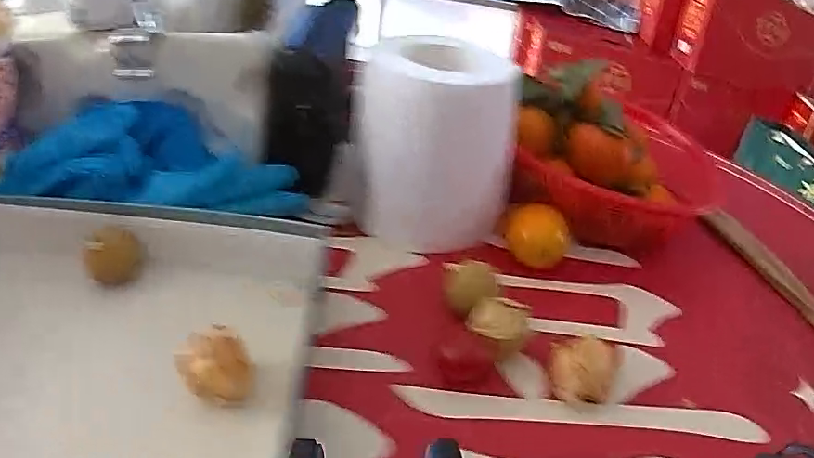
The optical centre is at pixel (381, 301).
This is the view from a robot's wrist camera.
Camera-frame coordinates of the paper roll (x right, y up, z forward), in cm?
Answer:
(3.4, 8.0, 26.2)
